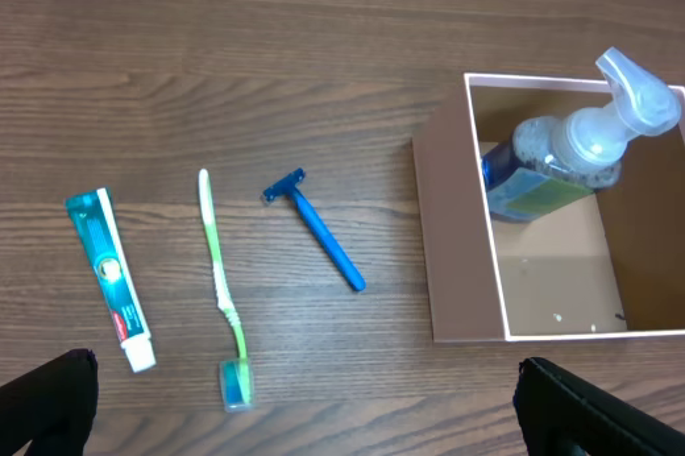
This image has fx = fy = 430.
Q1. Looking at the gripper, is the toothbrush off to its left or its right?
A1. Left.

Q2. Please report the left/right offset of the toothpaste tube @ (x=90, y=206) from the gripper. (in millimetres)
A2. 172 millimeters left.

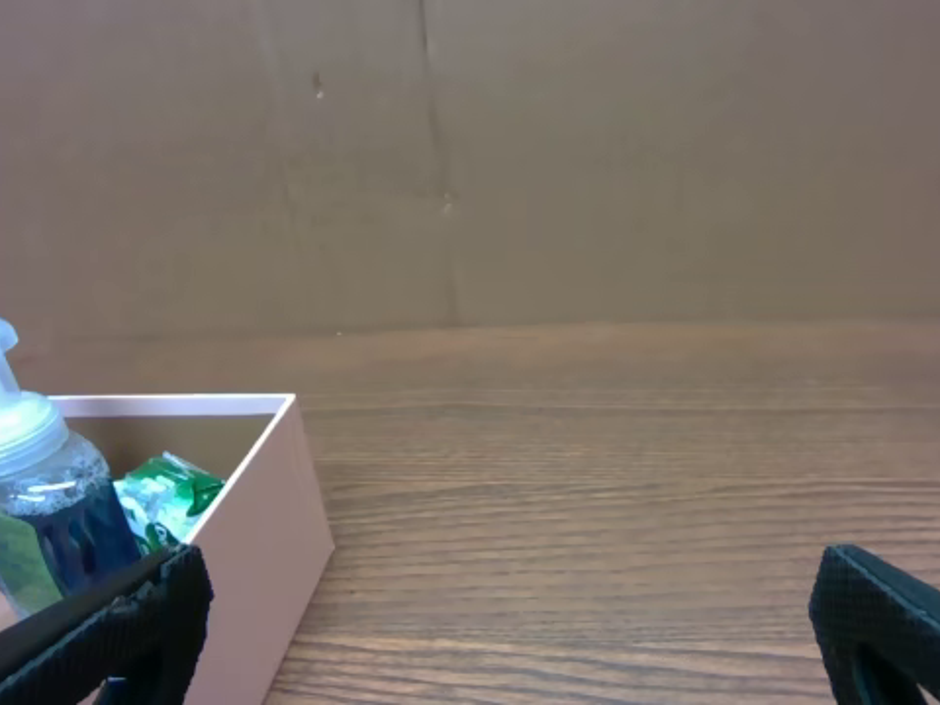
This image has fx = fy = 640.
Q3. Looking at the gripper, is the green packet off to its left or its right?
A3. Left.

